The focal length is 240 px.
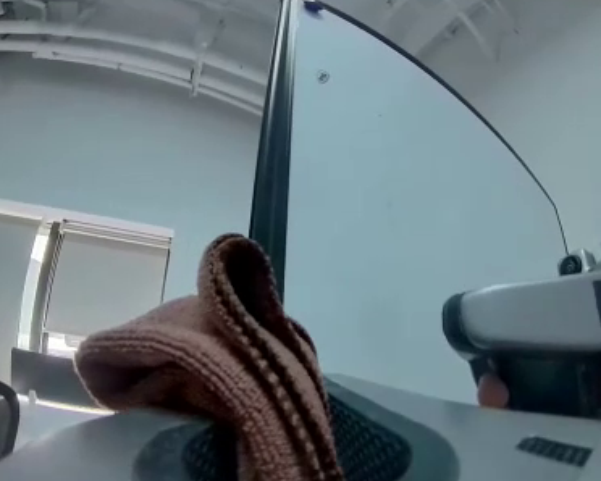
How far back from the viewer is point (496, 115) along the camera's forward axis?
131.4 cm

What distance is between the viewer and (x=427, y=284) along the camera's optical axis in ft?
0.671

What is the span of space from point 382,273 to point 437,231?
9.9cm

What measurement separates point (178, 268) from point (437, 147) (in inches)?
58.15

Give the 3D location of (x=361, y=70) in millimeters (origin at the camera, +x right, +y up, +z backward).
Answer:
(75, 209, -264)

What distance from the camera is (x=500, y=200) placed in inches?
14.22

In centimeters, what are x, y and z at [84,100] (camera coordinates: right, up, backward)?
(-149.5, 102.4, -123.8)

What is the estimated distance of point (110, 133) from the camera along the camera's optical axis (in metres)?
1.309

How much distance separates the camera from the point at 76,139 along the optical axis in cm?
118.6

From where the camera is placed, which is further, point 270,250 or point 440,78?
point 440,78

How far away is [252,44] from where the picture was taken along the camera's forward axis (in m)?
1.919

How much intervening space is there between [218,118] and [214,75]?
13.40 inches

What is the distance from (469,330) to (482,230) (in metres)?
0.278

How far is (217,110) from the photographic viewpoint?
1.733 m

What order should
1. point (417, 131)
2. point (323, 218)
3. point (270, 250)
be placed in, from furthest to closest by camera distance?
1. point (417, 131)
2. point (323, 218)
3. point (270, 250)

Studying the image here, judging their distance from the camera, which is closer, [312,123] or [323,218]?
[323,218]

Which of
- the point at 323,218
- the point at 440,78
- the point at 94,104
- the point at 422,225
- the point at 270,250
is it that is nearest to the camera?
the point at 270,250

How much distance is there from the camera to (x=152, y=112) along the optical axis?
1.479m

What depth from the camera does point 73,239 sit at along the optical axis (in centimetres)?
116.6

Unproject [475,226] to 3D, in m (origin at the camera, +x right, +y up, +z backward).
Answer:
(0.229, 0.021, -0.283)

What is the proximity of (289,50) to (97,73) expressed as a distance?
2145 mm

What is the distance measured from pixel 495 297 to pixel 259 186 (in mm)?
141

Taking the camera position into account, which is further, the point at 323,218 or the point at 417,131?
the point at 417,131
